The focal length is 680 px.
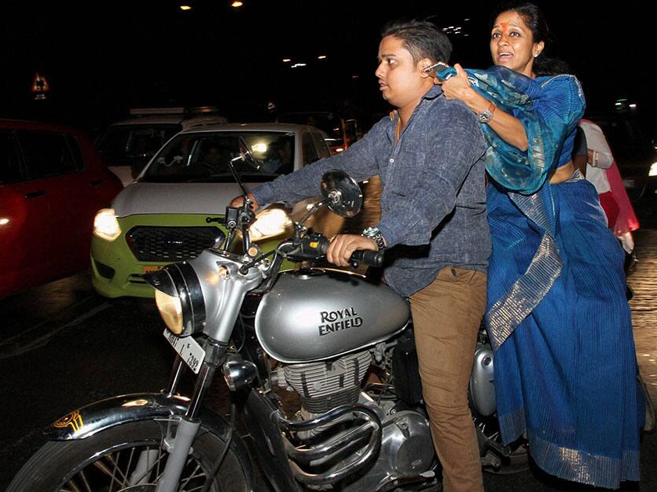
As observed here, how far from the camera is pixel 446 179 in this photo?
243 cm

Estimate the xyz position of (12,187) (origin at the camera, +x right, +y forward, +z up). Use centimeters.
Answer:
(-287, 614, 54)

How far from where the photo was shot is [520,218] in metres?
2.98

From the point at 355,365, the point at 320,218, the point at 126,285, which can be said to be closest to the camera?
the point at 355,365

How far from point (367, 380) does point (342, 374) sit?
53 cm

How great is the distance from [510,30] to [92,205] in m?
5.28

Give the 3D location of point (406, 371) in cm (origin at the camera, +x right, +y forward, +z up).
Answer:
(32, 282, -52)

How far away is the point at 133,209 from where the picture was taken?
5891mm

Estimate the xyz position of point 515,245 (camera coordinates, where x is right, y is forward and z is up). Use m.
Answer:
(0.81, 2.93, 0.00)

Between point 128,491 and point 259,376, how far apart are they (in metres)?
0.62

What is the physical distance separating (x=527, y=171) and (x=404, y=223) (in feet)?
2.21

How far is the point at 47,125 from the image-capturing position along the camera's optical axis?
7.18 meters

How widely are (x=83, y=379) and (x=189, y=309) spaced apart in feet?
9.78

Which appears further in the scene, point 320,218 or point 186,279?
point 320,218

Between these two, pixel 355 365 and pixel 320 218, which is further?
pixel 320 218

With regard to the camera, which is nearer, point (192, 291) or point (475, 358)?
point (192, 291)

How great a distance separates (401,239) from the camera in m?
2.32

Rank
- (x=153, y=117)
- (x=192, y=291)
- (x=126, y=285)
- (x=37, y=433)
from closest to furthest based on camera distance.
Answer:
(x=192, y=291) < (x=37, y=433) < (x=126, y=285) < (x=153, y=117)

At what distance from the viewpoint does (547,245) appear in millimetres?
2840

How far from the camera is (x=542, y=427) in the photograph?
291 cm

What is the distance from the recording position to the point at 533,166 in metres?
2.67

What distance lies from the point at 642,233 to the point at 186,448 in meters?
9.48

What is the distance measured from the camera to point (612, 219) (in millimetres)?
4363
